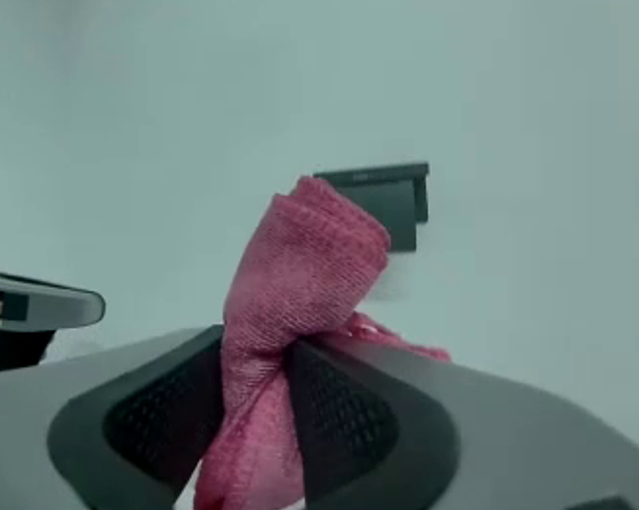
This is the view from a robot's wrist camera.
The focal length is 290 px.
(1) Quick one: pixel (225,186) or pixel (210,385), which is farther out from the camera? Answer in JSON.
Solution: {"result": "pixel (225,186)"}
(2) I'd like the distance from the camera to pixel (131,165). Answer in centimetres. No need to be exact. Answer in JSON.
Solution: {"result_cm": 71}
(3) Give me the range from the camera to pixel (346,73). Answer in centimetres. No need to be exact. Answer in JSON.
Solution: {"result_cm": 50}
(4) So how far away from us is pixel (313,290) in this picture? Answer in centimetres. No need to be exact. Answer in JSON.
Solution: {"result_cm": 10}
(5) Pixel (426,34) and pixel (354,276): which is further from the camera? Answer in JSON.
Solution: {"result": "pixel (426,34)"}
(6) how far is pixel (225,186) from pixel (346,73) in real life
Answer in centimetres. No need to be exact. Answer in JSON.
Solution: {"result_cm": 36}
